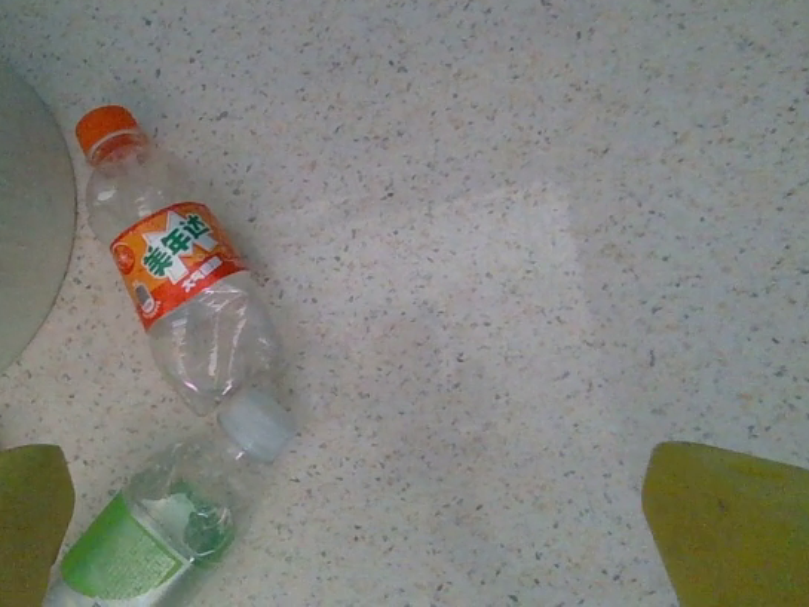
(1) How far is it, along the gripper's heading, from the fingertips to the orange-labelled bottle at (181, 288)? Reply in plain English.
Solution: The forward distance from the fingertips along the tool axis to the orange-labelled bottle at (181, 288) is 0.151 meters.
(2) Does aligning the hand with the green-labelled bottle at (159, 526) involve moving right? Answer yes or no.
Solution: no
(3) What is the forward (approach-axis) distance from the jaw tips to the green-labelled bottle at (159, 526)? Reply in plain English.
Solution: The along-axis distance from the fingertips to the green-labelled bottle at (159, 526) works out to 0.096 meters.
(4) Find the gripper-frame vertical offset from the pointing axis to the green-labelled bottle at (159, 526). Reply in plain English.
Solution: Looking through the wrist camera, the vertical separation between the gripper's forward line and the green-labelled bottle at (159, 526) is 0.133 meters down.
(5) need to line the fingers up with the orange-labelled bottle at (181, 288), which way, left or right? Reply in plain English.
Solution: Measured against the claw, the orange-labelled bottle at (181, 288) lies left.
